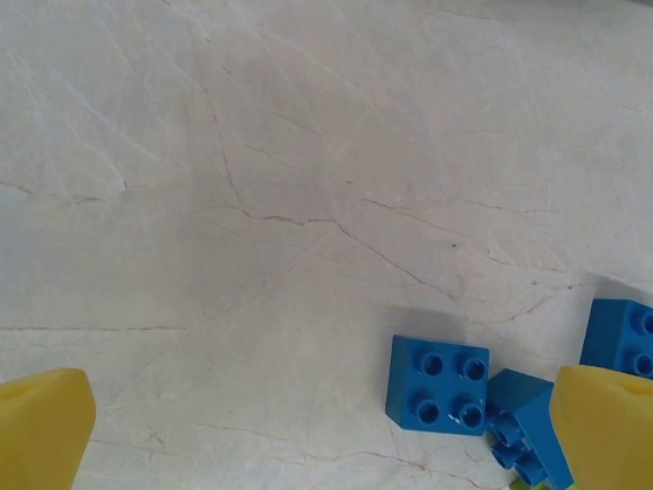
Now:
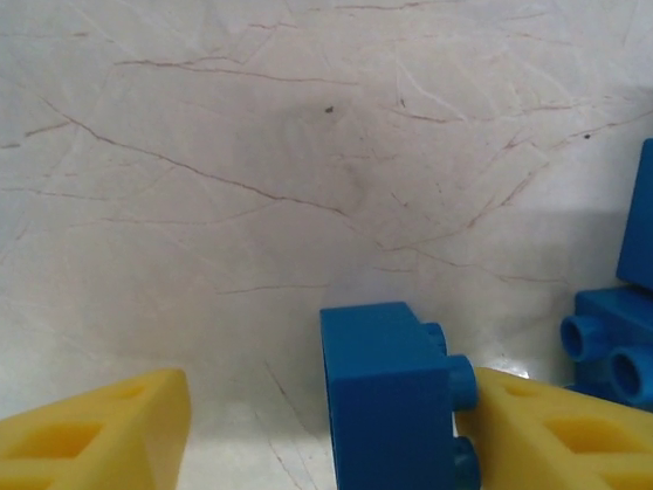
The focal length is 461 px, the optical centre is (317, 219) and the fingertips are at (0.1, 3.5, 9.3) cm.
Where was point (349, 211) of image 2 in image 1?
[455, 297]
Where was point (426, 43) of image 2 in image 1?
[502, 226]
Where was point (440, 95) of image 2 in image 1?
[505, 251]
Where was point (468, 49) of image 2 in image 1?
[520, 234]
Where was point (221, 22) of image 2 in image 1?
[413, 194]
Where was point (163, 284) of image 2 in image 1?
[354, 314]
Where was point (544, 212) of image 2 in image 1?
[547, 320]
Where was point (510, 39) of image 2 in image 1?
[538, 233]
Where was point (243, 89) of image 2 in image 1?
[416, 226]
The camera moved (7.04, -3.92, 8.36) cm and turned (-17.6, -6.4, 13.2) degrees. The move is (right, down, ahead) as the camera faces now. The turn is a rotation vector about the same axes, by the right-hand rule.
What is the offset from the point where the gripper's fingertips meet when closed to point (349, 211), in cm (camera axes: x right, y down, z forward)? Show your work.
Match in image 1: (455, 297)
Lens distortion: small
Without the rotation = (455, 297) rotated by (17.6, 6.4, -13.2) degrees = (513, 114)
Shift in x = 513 − 349 = 164 px
Pixels from centre = 513 − 317 = 196 px
Depth = (focal length × move right − pixels from centre × move ahead) ÷ shift = (461 × 7.04 − 196 × 8.36) ÷ 164 = (3245.44 − 1638.56) ÷ 164 = 1606.88 ÷ 164 = 9.8 cm
Right of the camera = (x − centre x) × depth ÷ focal length = (349 − 317) × 9.8 ÷ 461 = 0.7 cm
Down from the camera = (y − centre y) × depth ÷ focal length = (211 − 219) × 9.8 ÷ 461 = -0.2 cm
Offset = (right, down, depth) − fingertips = (0.7, -0.2, 9.8) − (0.1, 3.5, 9.3) = (0.6, -3.7, 0.5) cm
Is that point where the fingertips would close? no
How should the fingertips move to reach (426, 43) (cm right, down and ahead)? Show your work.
Match in image 1: (502, 226)
Lens distortion: small
Without the rotation = (502, 226) rotated by (17.6, 6.4, -13.2) degrees = (557, 23)
Shift in x = 557 − 426 = 131 px
Pixels from centre = 557 − 317 = 240 px
Depth = (focal length × move right − pixels from centre × move ahead) ÷ shift = (461 × 7.04 − 240 × 8.36) ÷ 131 = (3245.44 − 2006.4) ÷ 131 = 1239.04 ÷ 131 = 9.5 cm
Right of the camera = (x − centre x) × depth ÷ focal length = (426 − 317) × 9.5 ÷ 461 = 2.2 cm
Down from the camera = (y − centre y) × depth ÷ focal length = (43 − 219) × 9.5 ÷ 461 = -3.6 cm
Offset = (right, down, depth) − fingertips = (2.2, -3.6, 9.5) − (0.1, 3.5, 9.3) = (2.1, -7.1, 0.2) cm
Is that point where the fingertips would close? no
